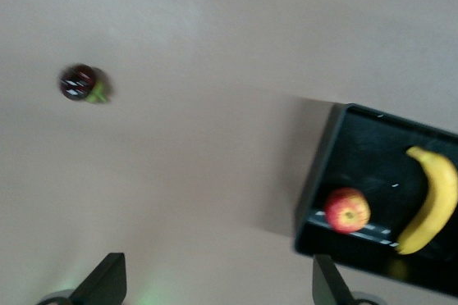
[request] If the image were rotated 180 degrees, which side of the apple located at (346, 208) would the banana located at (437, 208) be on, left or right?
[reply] left
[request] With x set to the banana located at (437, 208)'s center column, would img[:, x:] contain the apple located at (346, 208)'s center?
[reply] no
